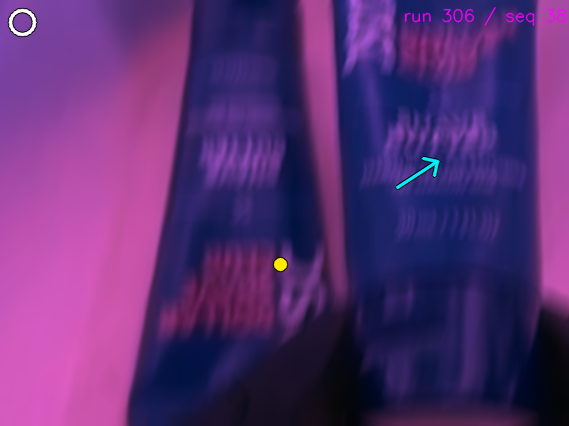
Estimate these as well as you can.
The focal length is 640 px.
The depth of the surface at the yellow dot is 138 mm.
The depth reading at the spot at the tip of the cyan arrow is 96 mm.
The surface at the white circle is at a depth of 132 mm.
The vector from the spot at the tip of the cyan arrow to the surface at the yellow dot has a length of 52 mm.
